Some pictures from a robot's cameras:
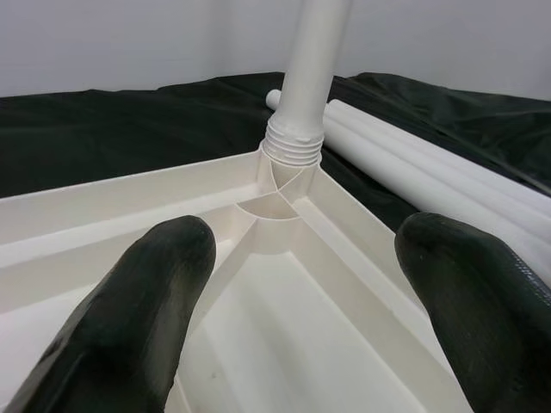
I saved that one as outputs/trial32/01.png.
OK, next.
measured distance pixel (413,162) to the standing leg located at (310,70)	0.170 metres
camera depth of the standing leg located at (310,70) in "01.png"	0.271 metres
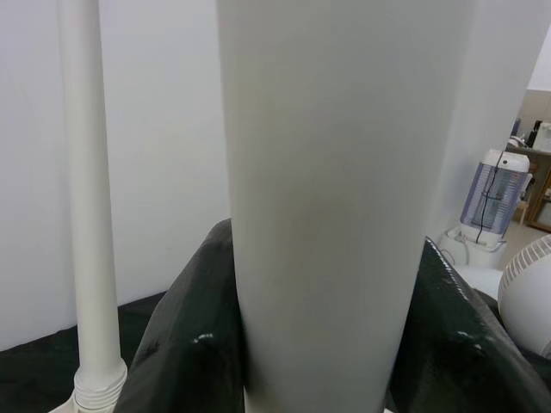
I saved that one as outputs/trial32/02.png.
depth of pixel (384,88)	0.056 metres
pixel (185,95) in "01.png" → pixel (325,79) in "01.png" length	0.270 metres
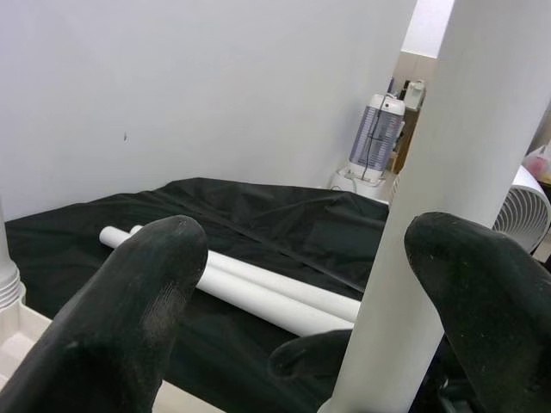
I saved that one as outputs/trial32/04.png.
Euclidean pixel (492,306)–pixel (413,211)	0.047 metres
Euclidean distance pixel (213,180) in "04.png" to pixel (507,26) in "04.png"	0.746 metres
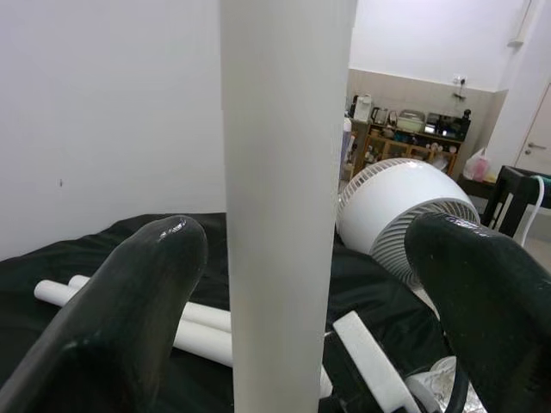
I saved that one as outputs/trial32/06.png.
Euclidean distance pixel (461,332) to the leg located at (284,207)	0.050 metres
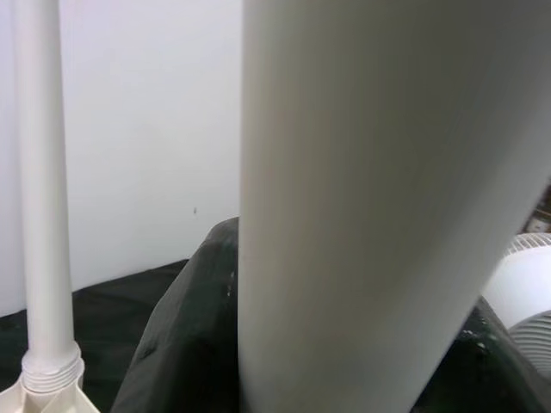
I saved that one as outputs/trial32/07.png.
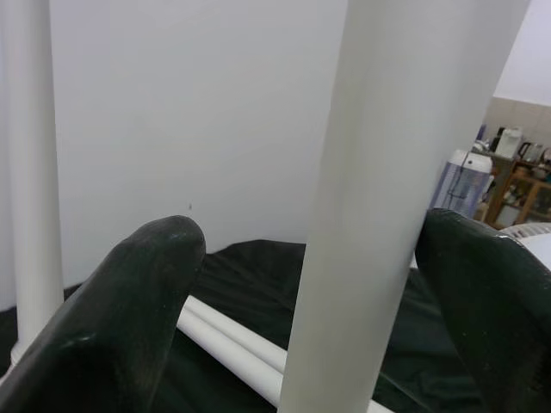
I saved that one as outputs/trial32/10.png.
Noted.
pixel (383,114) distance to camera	0.077 metres
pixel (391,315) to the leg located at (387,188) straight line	0.036 metres
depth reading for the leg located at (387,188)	0.081 metres
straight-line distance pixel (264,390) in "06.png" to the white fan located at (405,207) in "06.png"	0.611 metres
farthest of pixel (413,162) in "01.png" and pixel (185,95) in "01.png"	pixel (185,95) in "01.png"
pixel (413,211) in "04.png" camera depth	0.110 metres
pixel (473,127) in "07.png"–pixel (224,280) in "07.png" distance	0.055 metres
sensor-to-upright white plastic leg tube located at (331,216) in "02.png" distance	0.056 metres
